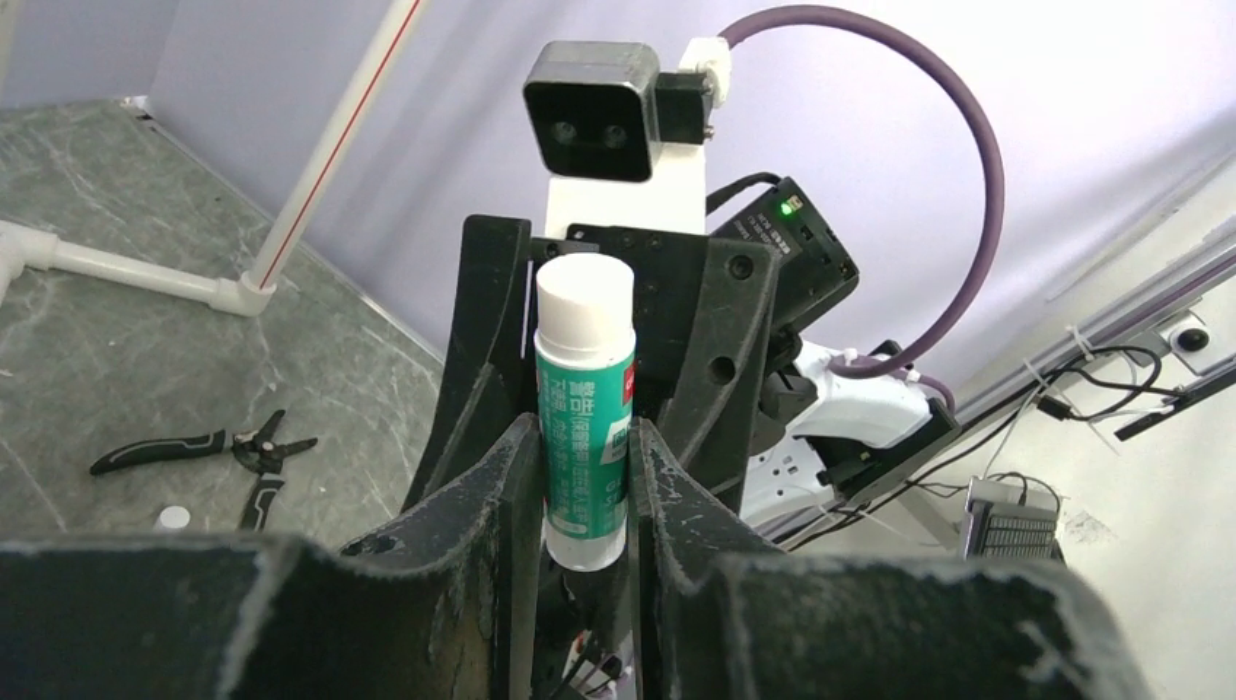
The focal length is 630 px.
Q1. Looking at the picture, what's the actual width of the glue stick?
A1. Best guess: 0.018 m.

